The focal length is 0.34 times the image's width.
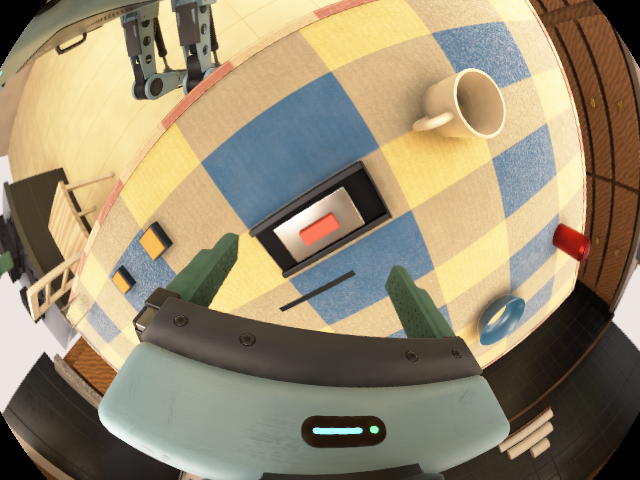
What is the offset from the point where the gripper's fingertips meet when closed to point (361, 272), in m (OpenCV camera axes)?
(0.068, 0.036, 0.189)

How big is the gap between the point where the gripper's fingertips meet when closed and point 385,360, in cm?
10.0

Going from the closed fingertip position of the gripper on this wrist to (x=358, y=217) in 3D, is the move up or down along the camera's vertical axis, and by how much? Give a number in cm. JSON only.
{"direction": "up", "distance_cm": 4.6}

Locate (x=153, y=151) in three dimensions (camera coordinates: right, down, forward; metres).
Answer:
(-0.260, -0.138, 0.252)

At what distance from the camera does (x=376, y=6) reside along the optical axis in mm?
177

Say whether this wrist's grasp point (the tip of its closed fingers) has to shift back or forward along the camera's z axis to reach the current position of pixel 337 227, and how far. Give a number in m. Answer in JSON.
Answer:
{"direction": "forward", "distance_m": 0.121}

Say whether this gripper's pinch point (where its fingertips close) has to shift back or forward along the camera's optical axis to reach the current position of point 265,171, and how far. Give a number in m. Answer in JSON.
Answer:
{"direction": "forward", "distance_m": 0.125}

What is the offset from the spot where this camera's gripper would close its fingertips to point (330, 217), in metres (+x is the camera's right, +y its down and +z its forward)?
(0.015, -0.044, 0.116)

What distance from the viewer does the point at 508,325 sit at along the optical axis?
1.291 feet

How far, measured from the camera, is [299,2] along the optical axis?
631 mm

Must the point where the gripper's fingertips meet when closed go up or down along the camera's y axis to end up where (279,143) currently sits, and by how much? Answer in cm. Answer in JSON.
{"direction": "up", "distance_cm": 14.1}

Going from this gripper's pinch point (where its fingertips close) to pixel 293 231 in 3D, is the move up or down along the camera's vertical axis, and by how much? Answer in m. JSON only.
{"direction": "up", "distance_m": 0.027}

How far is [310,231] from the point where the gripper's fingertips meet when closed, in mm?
126

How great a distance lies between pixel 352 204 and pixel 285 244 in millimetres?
105

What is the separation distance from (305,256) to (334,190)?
0.326ft

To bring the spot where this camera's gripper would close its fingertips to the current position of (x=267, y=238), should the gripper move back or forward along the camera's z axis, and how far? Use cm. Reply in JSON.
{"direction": "forward", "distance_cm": 16.0}

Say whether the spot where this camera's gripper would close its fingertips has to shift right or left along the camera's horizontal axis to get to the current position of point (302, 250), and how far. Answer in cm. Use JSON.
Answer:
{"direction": "left", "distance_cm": 2.2}

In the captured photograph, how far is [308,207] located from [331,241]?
2.22 inches

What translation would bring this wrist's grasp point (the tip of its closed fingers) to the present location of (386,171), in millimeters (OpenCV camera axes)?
(93, -109, 128)

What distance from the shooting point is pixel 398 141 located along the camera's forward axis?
26.3 centimetres
